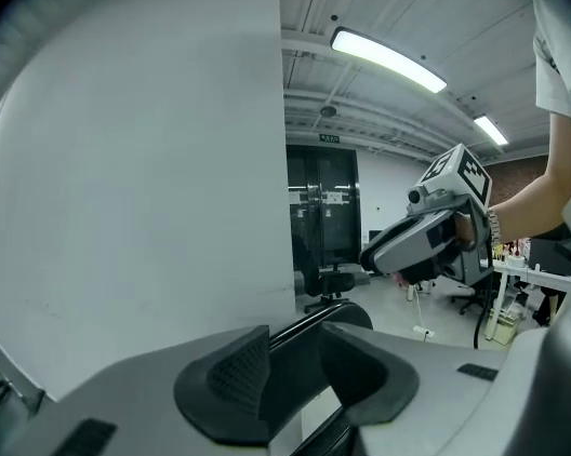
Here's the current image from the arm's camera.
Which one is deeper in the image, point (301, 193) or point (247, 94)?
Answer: Point (301, 193) is deeper.
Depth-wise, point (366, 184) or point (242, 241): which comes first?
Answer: Looks like point (242, 241).
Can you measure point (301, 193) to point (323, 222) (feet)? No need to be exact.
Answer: Around 2 ft.
